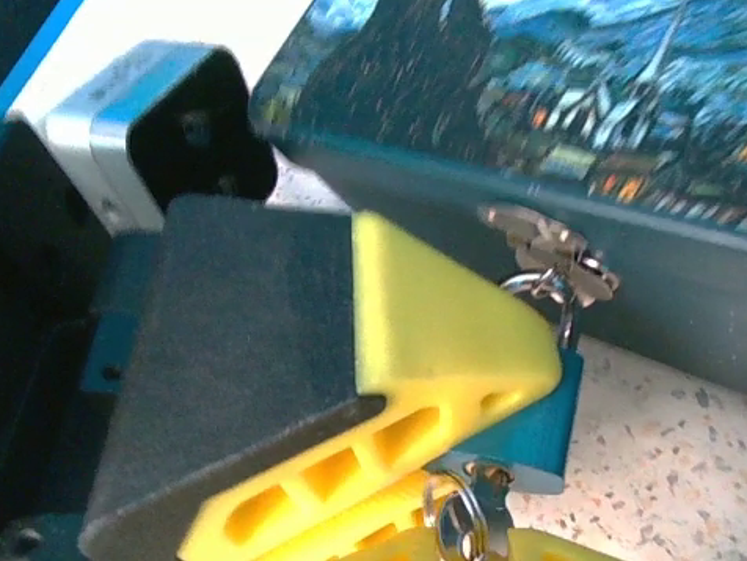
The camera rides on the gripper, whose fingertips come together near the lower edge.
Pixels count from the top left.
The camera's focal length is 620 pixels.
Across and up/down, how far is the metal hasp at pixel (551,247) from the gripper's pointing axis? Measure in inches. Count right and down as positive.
+0.5, -1.4
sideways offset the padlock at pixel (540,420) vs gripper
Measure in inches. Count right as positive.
+0.4
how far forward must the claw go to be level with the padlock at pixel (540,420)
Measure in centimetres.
1.5
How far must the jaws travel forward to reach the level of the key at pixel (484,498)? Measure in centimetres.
0.8
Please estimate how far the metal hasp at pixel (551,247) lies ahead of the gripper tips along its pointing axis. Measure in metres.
0.039
